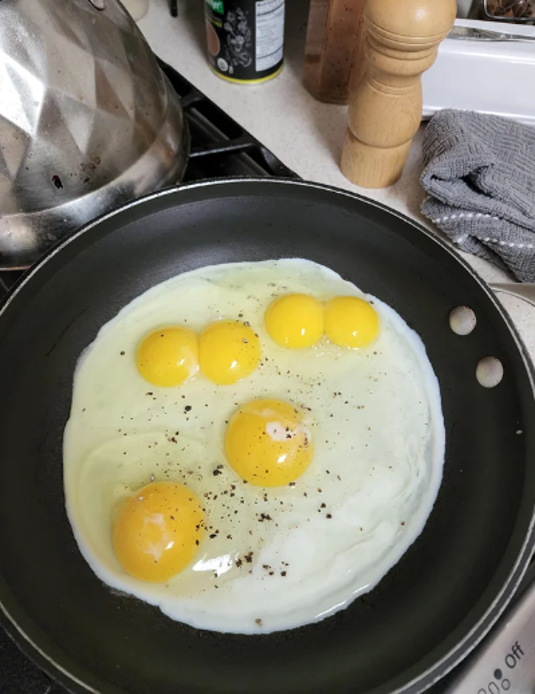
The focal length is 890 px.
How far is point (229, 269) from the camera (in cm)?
49.3
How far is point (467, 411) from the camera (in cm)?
44.7
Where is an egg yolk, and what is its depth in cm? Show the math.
Pixel: (158, 531)
Edges: (134, 578), (183, 485)
Size in pixels = sqrt((183 - 134)^2 + (578 - 485)^2) = 105 px
Real size ≈ 4.9 cm
Distance from the camera = focal length * real size / size in pixels = 890 * 4.9 / 105 = 41.5 cm
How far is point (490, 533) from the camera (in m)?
0.41
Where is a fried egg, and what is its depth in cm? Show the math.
Pixel: (251, 446)
Edges: (77, 540), (425, 353)
Size in pixels = sqrt((425 - 77)^2 + (540 - 353)^2) = 395 px
Real size ≈ 19.7 cm
Distance from the camera = focal length * real size / size in pixels = 890 * 19.7 / 395 = 44.4 cm
